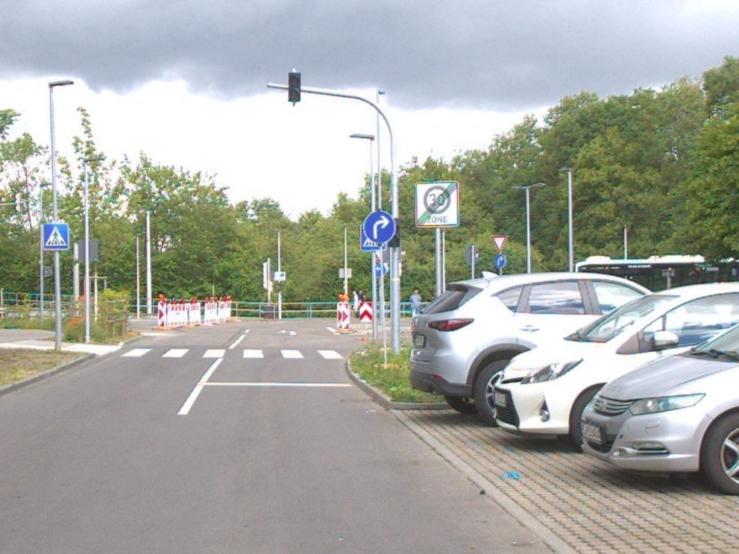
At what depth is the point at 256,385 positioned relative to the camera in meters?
20.9

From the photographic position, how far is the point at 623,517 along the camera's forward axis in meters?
8.17

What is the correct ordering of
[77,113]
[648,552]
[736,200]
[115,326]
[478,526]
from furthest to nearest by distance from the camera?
[77,113] → [115,326] → [736,200] → [478,526] → [648,552]

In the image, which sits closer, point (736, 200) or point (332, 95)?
point (736, 200)

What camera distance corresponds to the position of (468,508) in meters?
8.76

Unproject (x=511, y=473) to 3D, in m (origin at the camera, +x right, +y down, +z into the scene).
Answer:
(1.18, 1.58, 10.21)

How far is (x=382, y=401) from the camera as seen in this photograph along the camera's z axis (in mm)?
17560

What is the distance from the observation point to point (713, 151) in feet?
89.3

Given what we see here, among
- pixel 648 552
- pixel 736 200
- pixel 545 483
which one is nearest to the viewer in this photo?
pixel 648 552

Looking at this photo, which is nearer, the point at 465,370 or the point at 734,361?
the point at 734,361

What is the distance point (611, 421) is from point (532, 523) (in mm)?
1740

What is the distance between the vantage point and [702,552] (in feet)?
23.0

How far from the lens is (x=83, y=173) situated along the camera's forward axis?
127 ft

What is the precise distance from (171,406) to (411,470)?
6620 mm

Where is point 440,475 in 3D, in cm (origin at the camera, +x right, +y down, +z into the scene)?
(60, 161, 1033)

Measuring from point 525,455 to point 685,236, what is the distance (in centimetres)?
1592

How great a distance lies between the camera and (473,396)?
45.3 feet

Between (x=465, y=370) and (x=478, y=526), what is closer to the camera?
(x=478, y=526)

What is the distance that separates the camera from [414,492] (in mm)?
9406

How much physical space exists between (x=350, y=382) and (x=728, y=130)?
11.4 meters

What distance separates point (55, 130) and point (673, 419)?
22237 millimetres

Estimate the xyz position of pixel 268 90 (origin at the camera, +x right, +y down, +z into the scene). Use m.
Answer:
(-2.20, -3.84, 25.94)

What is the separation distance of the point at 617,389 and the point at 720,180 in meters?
15.4
